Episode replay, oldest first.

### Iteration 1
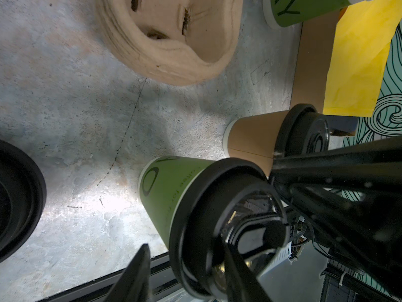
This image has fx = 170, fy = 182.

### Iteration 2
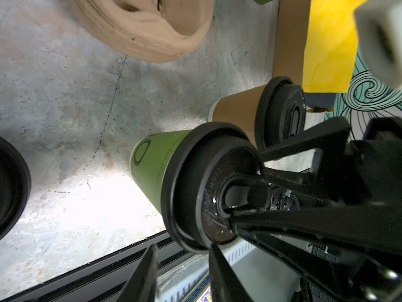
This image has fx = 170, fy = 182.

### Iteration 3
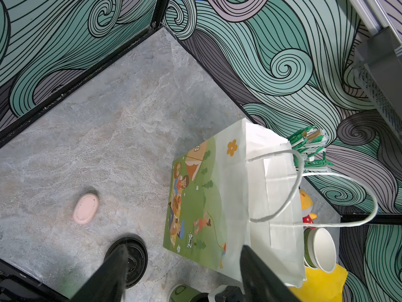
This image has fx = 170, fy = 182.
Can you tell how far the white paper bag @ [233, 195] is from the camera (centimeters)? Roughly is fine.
25
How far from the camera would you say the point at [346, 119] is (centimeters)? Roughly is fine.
63
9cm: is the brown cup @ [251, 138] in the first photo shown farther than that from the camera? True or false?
true
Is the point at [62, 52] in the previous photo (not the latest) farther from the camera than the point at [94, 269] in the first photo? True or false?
false
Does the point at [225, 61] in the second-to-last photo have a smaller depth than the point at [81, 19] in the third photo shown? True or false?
true
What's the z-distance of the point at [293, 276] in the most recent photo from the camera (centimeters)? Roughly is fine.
26
